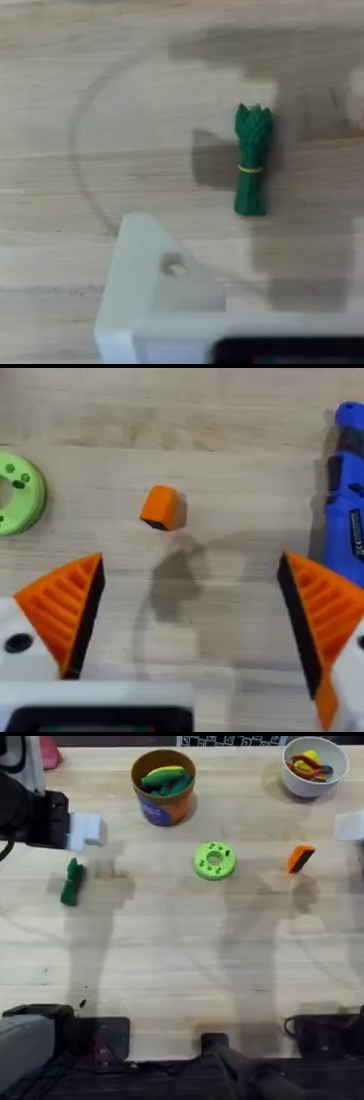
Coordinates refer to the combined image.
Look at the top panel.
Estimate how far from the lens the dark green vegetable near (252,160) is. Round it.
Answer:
Around 32 centimeters.
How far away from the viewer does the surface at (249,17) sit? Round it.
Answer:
About 33 centimeters from the camera.
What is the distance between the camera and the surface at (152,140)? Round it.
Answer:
It's 36 centimeters away.
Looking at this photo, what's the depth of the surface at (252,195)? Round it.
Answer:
33 centimeters, roughly.
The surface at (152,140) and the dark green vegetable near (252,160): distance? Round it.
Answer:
That's roughly 10 centimeters.
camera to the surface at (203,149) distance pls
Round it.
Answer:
Close to 35 centimeters.
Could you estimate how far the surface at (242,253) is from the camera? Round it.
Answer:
About 35 centimeters.
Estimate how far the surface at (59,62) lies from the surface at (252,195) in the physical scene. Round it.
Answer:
Roughly 22 centimeters.
